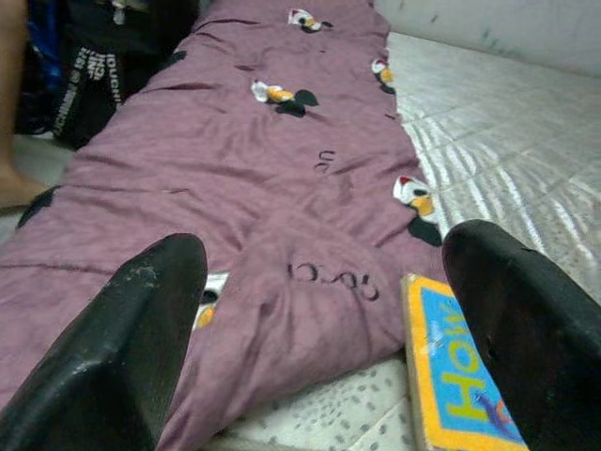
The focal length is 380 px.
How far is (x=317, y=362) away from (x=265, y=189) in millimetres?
254

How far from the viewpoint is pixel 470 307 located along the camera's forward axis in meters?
0.091

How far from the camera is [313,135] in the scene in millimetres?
624

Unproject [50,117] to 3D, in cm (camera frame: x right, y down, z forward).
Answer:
(-74.6, -31.4, 112.4)

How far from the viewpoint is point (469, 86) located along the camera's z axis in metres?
1.013

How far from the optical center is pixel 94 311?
0.064m

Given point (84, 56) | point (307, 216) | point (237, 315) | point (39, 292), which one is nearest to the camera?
point (237, 315)

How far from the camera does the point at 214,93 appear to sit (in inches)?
26.80

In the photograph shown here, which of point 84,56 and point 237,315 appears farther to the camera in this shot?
point 84,56

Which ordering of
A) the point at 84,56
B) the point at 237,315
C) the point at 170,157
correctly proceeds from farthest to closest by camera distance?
the point at 84,56 → the point at 170,157 → the point at 237,315

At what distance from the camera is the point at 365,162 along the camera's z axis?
58.3 centimetres

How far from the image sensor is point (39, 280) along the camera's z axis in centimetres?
34.1

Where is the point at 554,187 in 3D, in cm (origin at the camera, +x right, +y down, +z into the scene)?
(45.3, -6.7, 69.1)

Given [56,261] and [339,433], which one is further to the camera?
[56,261]

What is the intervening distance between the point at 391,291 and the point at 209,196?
23.8cm

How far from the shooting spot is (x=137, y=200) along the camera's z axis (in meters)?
0.435

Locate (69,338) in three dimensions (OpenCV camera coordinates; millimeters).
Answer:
(-36, 18, 59)

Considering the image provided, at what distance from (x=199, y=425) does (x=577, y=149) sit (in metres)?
0.937

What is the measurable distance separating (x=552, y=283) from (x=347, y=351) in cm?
27.2

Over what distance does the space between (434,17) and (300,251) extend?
1.225m

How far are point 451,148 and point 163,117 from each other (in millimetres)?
514

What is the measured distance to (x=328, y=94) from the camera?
29.87 inches

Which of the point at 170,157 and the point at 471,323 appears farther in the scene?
the point at 170,157
